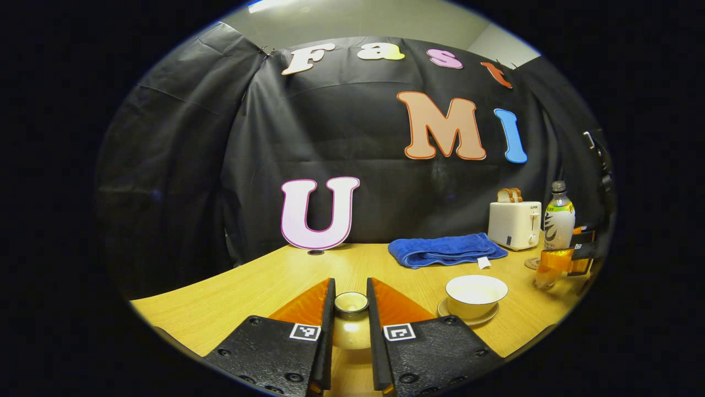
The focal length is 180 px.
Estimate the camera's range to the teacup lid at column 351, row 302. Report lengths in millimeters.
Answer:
About 99 millimeters
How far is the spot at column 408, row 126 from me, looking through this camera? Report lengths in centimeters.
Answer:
About 62.1 centimeters
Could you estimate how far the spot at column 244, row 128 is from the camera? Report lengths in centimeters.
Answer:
About 69.4 centimeters
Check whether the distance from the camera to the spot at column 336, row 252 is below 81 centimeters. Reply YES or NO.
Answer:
YES
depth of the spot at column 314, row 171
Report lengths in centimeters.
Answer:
About 74.5 centimeters
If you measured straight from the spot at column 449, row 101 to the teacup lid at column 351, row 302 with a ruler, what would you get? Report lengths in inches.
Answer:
About 34.8 inches
